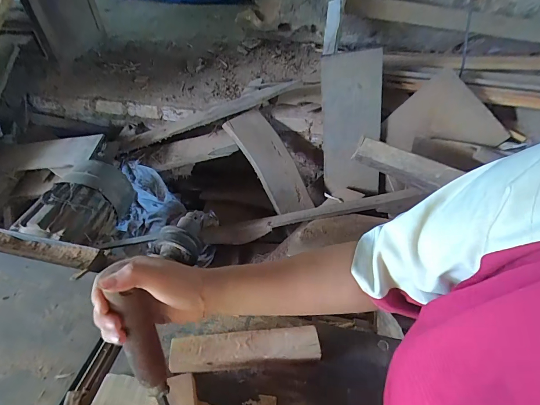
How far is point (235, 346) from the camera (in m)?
0.47
